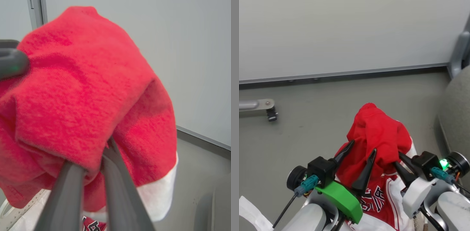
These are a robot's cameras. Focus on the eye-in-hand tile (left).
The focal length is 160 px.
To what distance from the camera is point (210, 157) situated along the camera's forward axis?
27.46 inches

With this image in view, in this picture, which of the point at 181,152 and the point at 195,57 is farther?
the point at 181,152

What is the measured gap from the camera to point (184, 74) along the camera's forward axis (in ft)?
1.805

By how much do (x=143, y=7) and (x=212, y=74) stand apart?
0.288 m

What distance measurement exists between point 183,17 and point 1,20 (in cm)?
54.5

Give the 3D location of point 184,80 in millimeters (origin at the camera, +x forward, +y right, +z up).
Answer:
(560, 225, 115)

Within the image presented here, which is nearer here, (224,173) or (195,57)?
(195,57)

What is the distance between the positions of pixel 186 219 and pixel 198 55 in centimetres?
48.4

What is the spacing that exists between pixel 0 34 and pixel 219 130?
31.79 inches

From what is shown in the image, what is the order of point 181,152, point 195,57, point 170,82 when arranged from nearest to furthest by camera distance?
point 195,57
point 170,82
point 181,152

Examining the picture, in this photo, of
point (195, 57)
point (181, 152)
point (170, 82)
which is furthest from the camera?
point (181, 152)

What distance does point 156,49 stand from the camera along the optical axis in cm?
54.0

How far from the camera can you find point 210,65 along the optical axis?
51.1 centimetres

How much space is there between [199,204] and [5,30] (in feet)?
2.749

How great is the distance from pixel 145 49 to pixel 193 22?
0.146 meters

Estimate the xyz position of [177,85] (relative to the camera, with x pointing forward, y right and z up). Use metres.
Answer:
(0.577, 0.208, 0.103)

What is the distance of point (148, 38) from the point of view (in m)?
0.530

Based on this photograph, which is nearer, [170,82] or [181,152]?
[170,82]

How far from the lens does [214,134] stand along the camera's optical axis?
0.617m

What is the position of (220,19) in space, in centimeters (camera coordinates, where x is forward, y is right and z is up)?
(44.3, 26.9, 24.8)

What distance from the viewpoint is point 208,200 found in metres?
0.553

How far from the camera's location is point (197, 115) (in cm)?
60.5

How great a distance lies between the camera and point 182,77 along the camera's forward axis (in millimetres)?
558
